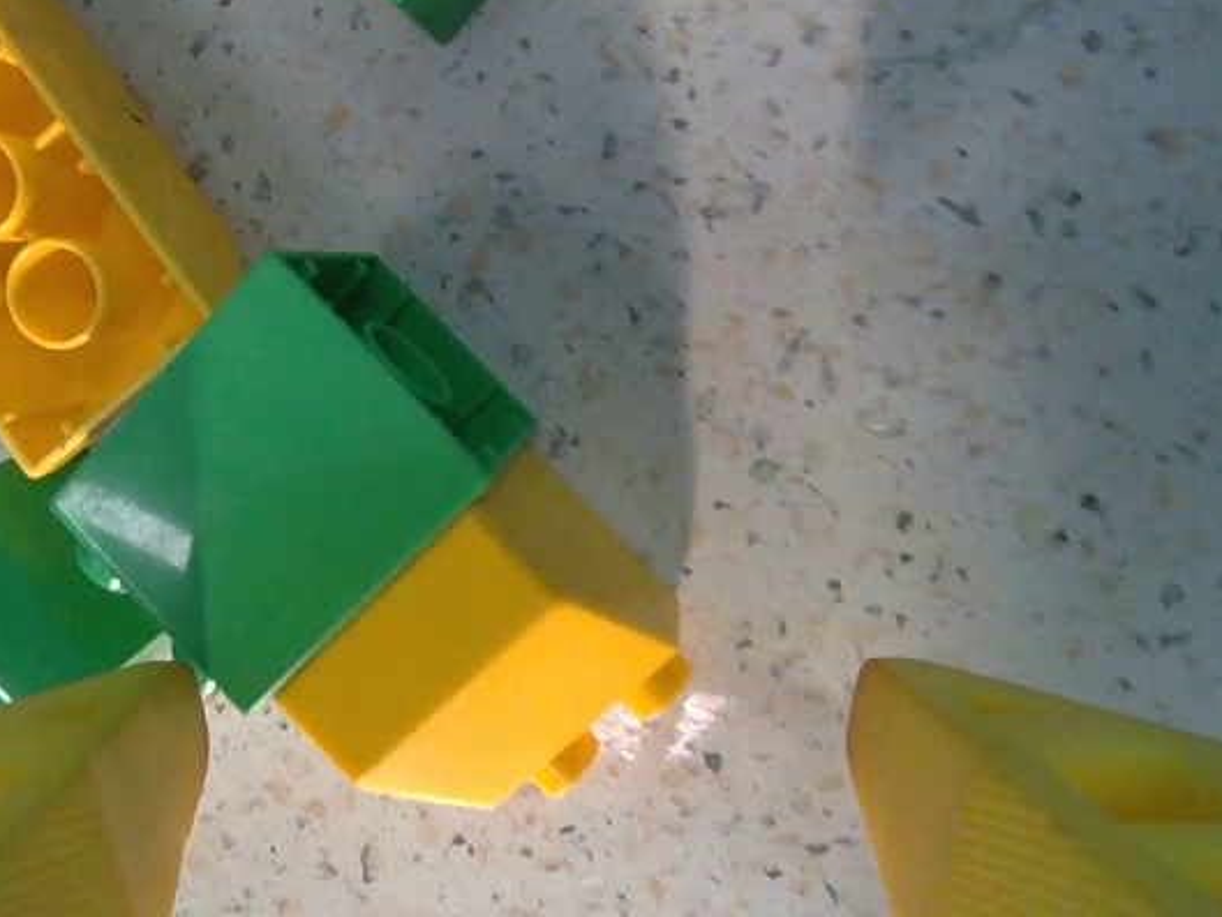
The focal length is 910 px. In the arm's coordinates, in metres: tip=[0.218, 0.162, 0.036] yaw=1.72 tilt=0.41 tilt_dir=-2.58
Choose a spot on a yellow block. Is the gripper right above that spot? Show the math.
Yellow block: at (465, 687)
Where the gripper would land: (525, 707)
Offset right in the picture ≈ -0.006 m
Offset up in the picture ≈ 0.003 m
Picture right, in the arm's axes = (cos(yaw), sin(yaw)) = (cos(1.72), sin(1.72)) = (-0.149, 0.989)
Picture up, in the arm's axes = (-sin(yaw), cos(yaw)) = (-0.989, -0.149)
Move = offset right × picture right + offset up × picture up = -0.006 × (-0.149, 0.989) + 0.003 × (-0.989, -0.149) = (-0.002, -0.006) m
New position = tip + move = (0.218, 0.162) + (-0.002, -0.006) = (0.216, 0.156) m
Length of the move = √((-0.002)² + (-0.006)²) = 0.006 m
Lined up (within 0.02 m)? 0.006 < 0.02, so yes
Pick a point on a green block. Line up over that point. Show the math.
Green block: at (326, 426)
Where the gripper would land: (525, 707)
Offset right in the picture ≈ -0.019 m
Offset up in the picture ≈ 0.029 m
Picture right, in the arm's axes = (cos(yaw), sin(yaw)) = (cos(1.72), sin(1.72)) = (-0.149, 0.989)
Picture up, in the arm's axes = (-sin(yaw), cos(yaw)) = (-0.989, -0.149)
Move = offset right × picture right + offset up × picture up = -0.019 × (-0.149, 0.989) + 0.029 × (-0.989, -0.149) = (-0.026, -0.023) m
New position = tip + move = (0.218, 0.162) + (-0.026, -0.023) = (0.192, 0.139) m
Length of the move = √((-0.026)² + (-0.023)²) = 0.035 m
Already lined up (within 0.02 m)? 0.035 ≥ 0.02, so no
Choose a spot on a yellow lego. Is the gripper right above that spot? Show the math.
Yellow lego: at (8, 183)
Where the gripper would land: (525, 707)
Offset right in the picture ≈ -0.064 m
Offset up in the picture ≈ 0.056 m
Picture right, in the arm's axes = (cos(yaw), sin(yaw)) = (cos(1.72), sin(1.72)) = (-0.149, 0.989)
Picture up, in the arm's axes = (-sin(yaw), cos(yaw)) = (-0.989, -0.149)
Move = offset right × picture right + offset up × picture up = -0.064 × (-0.149, 0.989) + 0.056 × (-0.989, -0.149) = (-0.046, -0.072) m
New position = tip + move = (0.218, 0.162) + (-0.046, -0.072) = (0.172, 0.090) m
Length of the move = √((-0.046)² + (-0.072)²) = 0.085 m
Lined up (within 0.02 m)? 0.085 ≥ 0.02, so no
